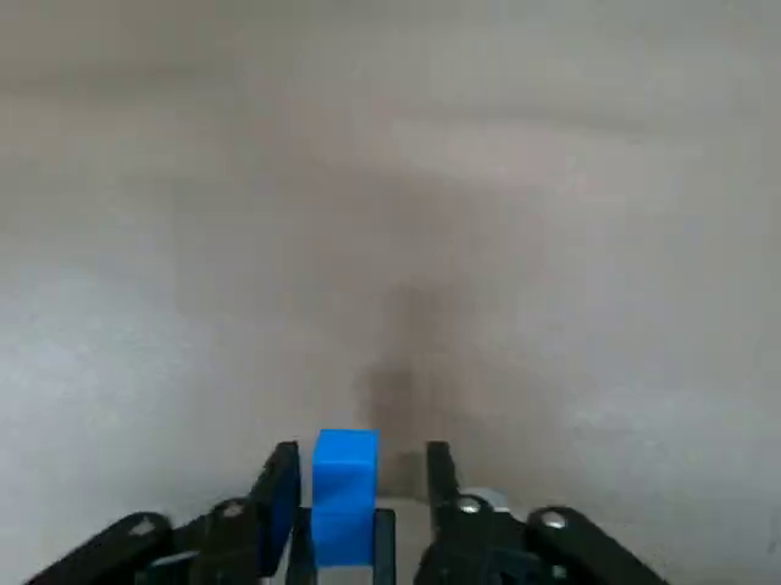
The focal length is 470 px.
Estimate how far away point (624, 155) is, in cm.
14.9
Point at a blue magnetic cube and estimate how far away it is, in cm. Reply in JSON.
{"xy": [345, 453], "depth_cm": 12.6}
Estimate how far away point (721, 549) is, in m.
0.177
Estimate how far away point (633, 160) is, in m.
0.149
